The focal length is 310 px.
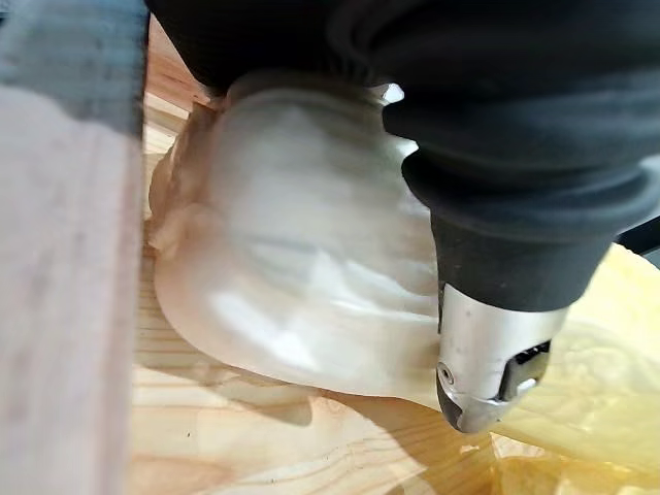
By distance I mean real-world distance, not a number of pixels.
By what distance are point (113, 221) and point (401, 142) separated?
3.09 inches

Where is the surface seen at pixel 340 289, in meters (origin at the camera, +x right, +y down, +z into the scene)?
(0.001, 0.010, 0.095)

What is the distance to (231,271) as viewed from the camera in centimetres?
9.2

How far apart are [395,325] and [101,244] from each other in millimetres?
81

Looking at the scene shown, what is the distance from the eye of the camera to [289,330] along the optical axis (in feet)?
0.325

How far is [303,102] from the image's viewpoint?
0.090 m

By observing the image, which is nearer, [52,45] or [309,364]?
[52,45]

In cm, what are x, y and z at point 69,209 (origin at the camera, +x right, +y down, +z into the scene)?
(-5.3, -0.9, 6.2)

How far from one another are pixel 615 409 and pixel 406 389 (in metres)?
0.088

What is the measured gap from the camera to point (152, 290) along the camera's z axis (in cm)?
12.5

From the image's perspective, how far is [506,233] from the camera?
63mm

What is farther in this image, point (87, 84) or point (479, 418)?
point (479, 418)

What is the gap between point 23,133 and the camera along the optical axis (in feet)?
0.195

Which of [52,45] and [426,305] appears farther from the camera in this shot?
[426,305]

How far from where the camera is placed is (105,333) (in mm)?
62

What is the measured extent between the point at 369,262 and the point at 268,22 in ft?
0.221

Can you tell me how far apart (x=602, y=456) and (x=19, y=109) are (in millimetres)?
229

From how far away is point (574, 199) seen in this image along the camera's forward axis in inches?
2.27

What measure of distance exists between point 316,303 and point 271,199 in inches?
1.33

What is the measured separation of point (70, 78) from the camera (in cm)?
6.9

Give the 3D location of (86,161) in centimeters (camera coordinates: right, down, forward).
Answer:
(-5.4, -2.1, 6.7)
